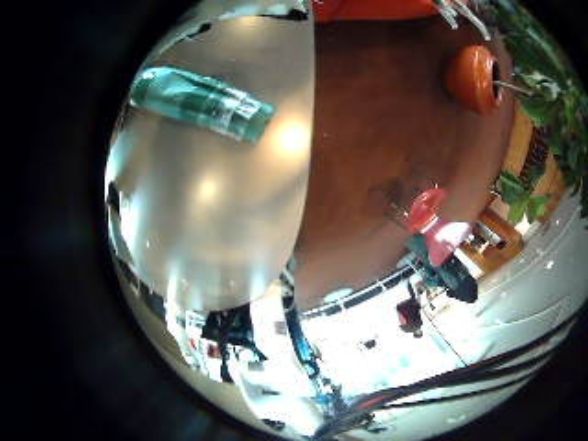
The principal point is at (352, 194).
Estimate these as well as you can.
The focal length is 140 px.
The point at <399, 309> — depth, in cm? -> About 203.6cm from the camera.
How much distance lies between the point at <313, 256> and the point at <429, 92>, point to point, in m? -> That's roughly 1.990m.
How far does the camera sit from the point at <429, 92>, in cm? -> 93.2cm, roughly.
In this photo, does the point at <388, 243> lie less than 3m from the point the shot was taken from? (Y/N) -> Y
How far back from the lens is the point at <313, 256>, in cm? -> Maybe 142.3cm.
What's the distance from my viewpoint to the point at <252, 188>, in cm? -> 12.6cm, roughly.
